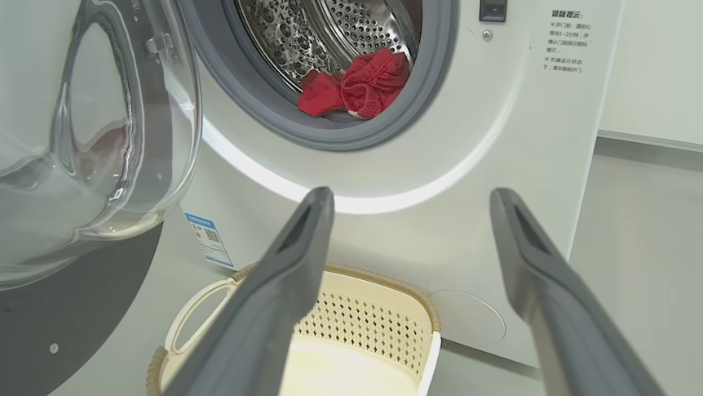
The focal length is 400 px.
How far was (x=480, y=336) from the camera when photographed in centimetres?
52.9

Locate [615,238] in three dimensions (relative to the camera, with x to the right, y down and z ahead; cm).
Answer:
(51.6, 8.0, 72.4)

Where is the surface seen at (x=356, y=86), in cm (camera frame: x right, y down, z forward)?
(0.6, -14.3, 50.6)

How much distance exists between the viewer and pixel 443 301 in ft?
1.710

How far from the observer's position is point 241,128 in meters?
0.540

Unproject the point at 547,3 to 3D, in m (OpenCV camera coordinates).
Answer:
(0.146, -0.146, 0.280)

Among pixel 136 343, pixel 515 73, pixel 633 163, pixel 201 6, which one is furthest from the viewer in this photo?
pixel 633 163

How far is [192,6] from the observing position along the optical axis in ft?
1.532

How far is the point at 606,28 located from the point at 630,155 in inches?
34.62

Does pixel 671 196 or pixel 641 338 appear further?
pixel 671 196

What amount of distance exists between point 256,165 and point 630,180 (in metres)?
0.851

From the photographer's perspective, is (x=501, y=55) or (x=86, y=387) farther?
(x=86, y=387)

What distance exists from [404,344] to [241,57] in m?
0.441

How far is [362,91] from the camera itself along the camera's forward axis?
1.672 feet

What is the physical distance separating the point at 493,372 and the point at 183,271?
22.97 inches

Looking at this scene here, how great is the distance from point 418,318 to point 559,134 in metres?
0.282

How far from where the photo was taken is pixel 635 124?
2.659 ft

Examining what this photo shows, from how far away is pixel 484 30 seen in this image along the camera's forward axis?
330 millimetres

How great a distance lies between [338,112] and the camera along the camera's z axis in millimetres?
534

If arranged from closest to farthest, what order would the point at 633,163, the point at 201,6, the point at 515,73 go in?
the point at 515,73 < the point at 201,6 < the point at 633,163

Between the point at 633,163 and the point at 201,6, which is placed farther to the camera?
the point at 633,163

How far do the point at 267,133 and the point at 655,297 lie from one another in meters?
0.665

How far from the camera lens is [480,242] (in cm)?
43.6
